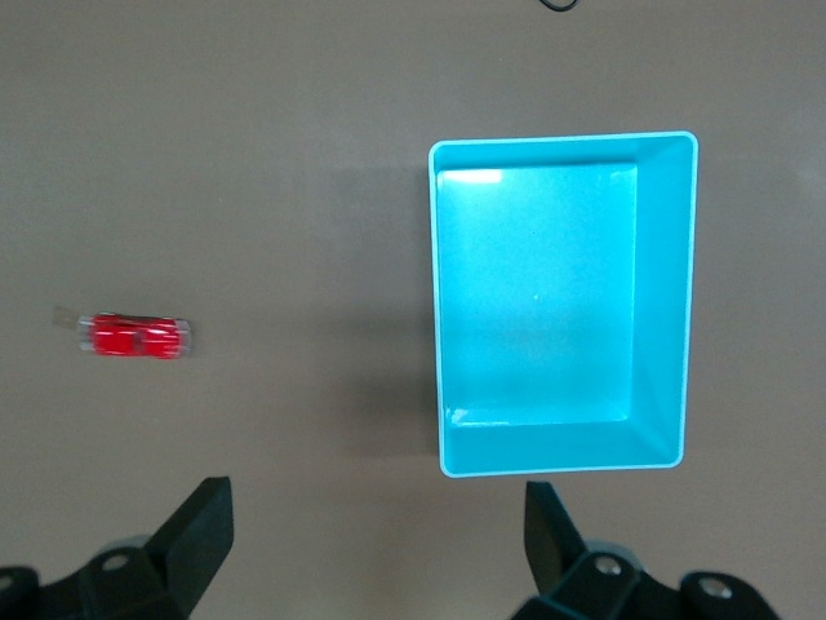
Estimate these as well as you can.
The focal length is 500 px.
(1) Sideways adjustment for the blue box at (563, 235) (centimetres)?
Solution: 17.7 centimetres right
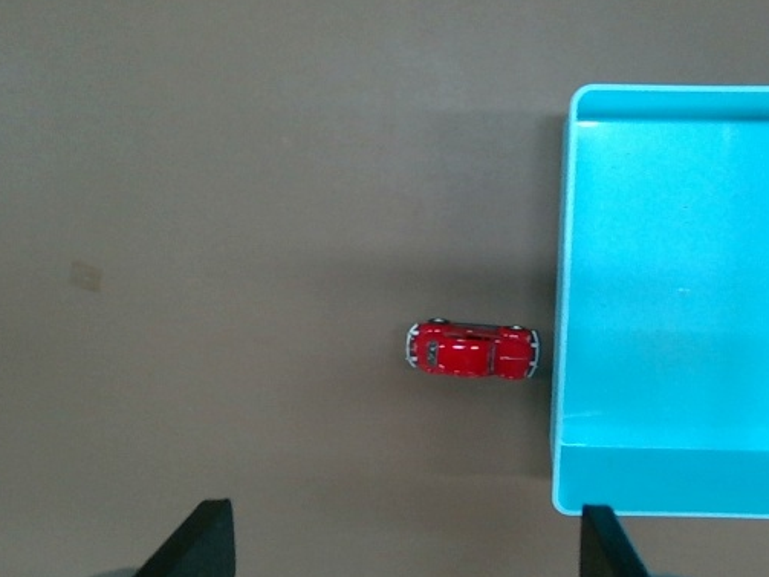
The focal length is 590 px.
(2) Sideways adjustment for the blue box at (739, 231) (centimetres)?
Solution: 26.0 centimetres right
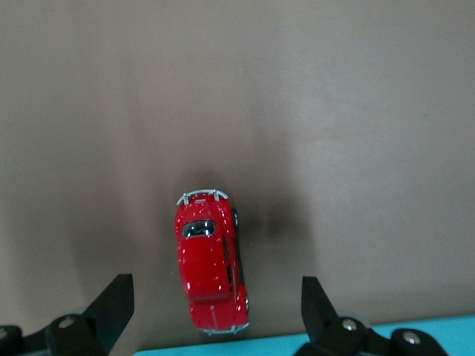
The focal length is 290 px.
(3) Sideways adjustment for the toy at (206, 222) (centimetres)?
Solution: 1.2 centimetres left
